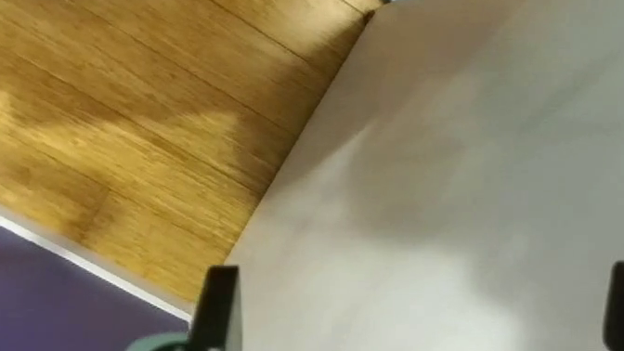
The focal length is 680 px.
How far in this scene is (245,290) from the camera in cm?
102.4

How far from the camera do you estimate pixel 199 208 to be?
1254 mm

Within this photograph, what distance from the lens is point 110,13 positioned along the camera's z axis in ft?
3.92

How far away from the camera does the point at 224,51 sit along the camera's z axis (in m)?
1.24

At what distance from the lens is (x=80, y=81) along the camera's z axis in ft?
3.93

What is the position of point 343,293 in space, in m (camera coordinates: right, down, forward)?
(0.031, 0.120, 0.684)

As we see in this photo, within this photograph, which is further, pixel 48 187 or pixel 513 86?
pixel 48 187

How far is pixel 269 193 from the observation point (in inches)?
49.12

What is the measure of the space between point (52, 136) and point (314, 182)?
1.648 feet

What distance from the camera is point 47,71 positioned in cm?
118.6

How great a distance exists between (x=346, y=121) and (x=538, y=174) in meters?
0.57

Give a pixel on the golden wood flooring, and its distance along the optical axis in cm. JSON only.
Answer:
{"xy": [114, 65], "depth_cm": 120.5}

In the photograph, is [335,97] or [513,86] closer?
[513,86]

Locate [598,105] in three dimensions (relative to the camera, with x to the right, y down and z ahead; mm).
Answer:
(193, -47, 470)

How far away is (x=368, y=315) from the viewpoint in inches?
23.85

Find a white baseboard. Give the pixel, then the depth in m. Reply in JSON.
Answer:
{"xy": [77, 258], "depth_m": 1.180}

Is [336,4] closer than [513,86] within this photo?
No

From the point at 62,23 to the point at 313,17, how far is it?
0.44 m

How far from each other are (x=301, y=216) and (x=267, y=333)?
0.21 meters
